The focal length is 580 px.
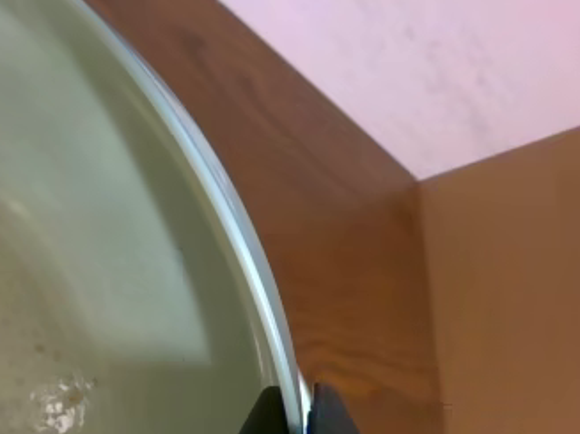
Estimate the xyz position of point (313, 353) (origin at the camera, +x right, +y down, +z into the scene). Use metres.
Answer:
(0.021, 0.126, 0.531)

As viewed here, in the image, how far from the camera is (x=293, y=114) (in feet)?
2.08

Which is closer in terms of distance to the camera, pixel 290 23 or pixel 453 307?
pixel 290 23

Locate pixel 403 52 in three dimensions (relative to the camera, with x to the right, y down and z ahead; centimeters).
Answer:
(12.6, -18.2, 63.8)

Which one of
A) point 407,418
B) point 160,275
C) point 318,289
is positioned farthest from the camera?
point 407,418

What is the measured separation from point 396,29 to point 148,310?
1.785 feet

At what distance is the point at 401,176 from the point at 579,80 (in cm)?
25.6

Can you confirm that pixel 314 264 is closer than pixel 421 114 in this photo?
Yes

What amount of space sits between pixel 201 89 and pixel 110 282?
1.318 feet

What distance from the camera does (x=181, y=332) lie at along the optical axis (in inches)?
5.21

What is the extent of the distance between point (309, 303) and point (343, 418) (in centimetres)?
47.2

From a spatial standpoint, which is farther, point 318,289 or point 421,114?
point 421,114

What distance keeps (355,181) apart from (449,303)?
21.1 centimetres

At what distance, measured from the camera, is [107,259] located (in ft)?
0.45

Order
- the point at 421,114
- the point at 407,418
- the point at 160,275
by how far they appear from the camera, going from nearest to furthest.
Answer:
1. the point at 160,275
2. the point at 407,418
3. the point at 421,114

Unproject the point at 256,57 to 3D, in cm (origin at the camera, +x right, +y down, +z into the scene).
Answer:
(-3.5, -16.7, 60.5)

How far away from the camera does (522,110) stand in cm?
71.9

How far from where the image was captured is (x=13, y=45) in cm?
12.7

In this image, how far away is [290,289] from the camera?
20.96 inches

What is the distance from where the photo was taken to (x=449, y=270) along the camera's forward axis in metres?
0.78

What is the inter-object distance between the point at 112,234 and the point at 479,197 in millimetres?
720

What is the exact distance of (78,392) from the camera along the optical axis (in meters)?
0.14

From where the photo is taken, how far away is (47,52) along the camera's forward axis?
126mm
